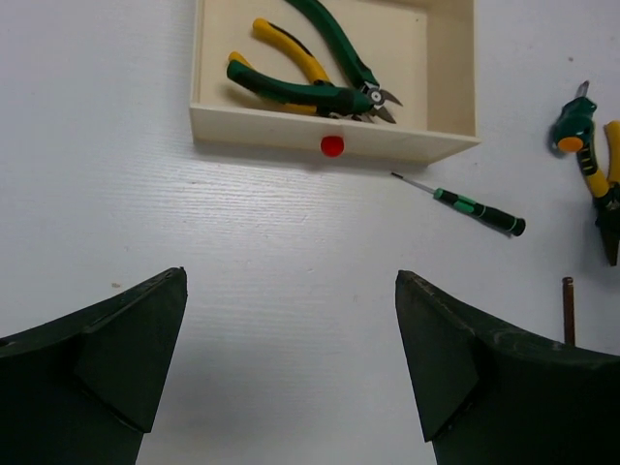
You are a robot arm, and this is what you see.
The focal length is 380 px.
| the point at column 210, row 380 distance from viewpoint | 12.1 in |
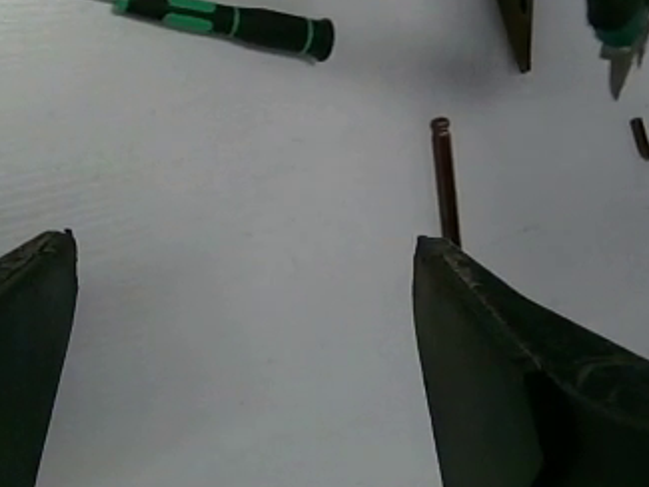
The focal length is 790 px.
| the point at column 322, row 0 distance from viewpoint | 14.0 in |
